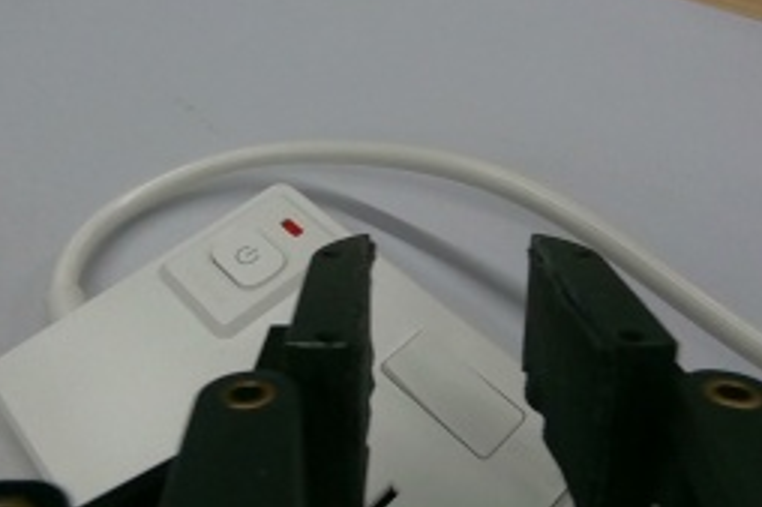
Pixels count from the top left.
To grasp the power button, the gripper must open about 12 mm.
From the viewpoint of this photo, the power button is 156 mm away.
